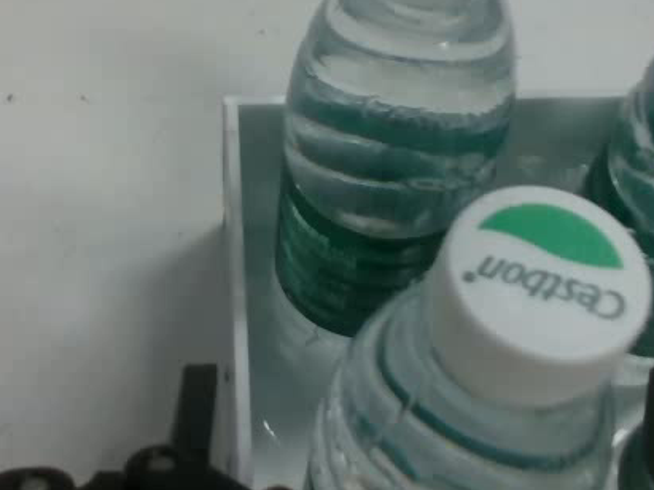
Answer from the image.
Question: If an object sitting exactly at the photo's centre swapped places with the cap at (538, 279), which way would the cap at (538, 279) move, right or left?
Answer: left

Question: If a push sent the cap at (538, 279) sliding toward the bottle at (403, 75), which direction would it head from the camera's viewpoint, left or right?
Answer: left

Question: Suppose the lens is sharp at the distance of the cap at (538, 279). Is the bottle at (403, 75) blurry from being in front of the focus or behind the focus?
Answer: behind the focus

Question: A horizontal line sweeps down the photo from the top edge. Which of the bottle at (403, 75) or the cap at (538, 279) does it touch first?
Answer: the bottle

